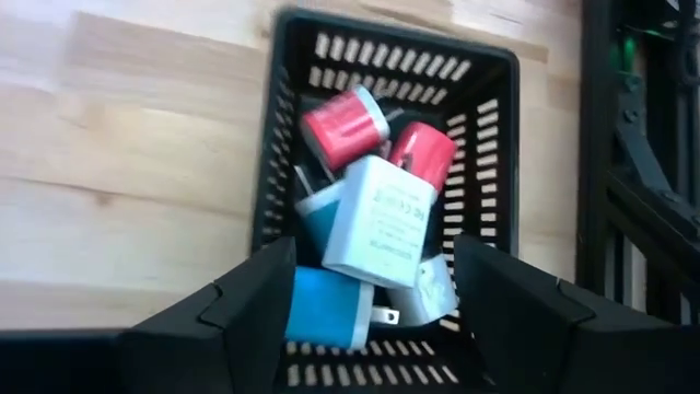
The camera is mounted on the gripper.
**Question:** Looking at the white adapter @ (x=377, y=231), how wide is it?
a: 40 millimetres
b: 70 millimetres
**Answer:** a

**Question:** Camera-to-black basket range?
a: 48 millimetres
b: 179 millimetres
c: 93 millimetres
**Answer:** b

